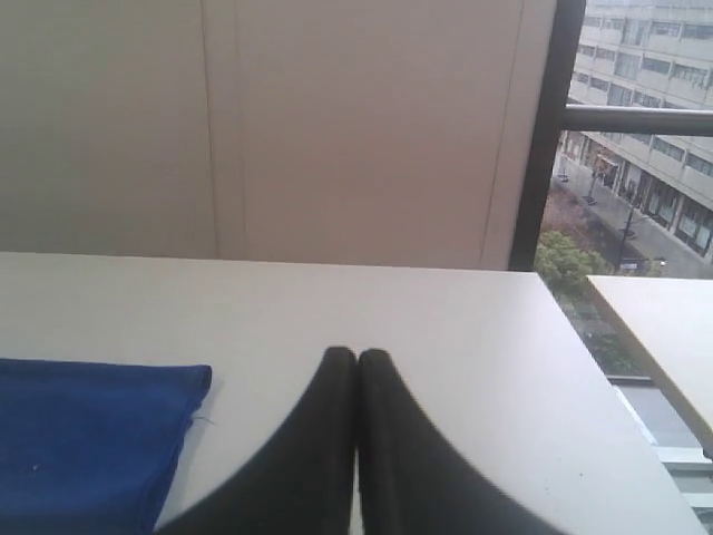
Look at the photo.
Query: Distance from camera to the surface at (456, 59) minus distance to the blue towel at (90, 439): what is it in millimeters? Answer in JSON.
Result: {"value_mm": 391}
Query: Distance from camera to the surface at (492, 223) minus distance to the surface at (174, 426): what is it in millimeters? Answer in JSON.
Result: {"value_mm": 485}
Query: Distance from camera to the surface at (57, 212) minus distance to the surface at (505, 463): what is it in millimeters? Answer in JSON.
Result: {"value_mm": 455}
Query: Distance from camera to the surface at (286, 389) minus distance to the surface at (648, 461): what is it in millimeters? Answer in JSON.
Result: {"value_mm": 71}
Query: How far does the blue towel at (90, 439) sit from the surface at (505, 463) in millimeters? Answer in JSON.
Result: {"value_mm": 339}
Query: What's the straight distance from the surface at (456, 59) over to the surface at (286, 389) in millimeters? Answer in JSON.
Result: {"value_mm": 569}
